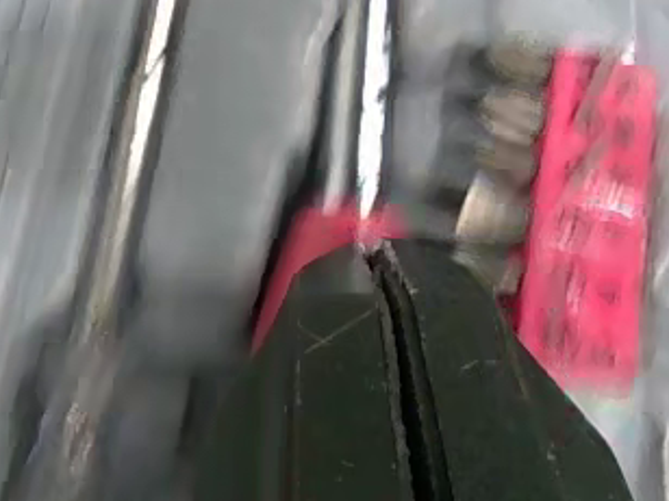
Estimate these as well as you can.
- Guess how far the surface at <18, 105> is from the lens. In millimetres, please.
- 110mm, roughly.
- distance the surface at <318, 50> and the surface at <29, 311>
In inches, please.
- The distance is about 2.1in.
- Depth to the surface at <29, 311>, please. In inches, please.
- Roughly 4.0in.
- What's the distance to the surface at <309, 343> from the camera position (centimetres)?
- Somewhere near 7.3cm.
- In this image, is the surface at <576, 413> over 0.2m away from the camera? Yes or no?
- No.
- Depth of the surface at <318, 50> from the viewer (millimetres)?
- Depth: 120mm.
